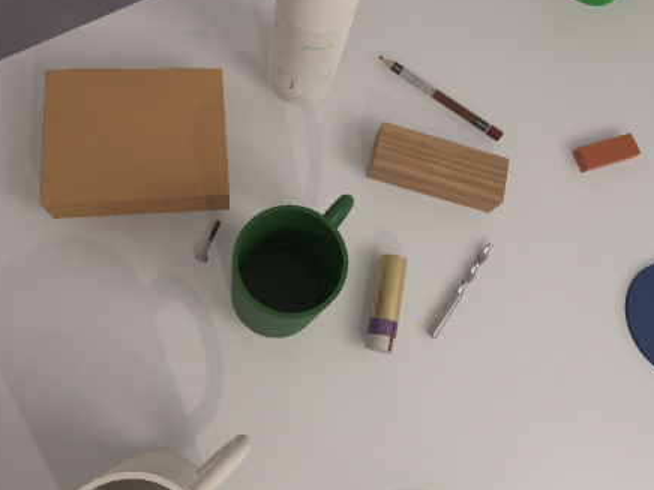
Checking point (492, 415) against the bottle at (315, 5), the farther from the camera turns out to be point (492, 415).
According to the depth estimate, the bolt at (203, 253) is 42.3 cm from the camera.
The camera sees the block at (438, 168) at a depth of 44.7 cm.
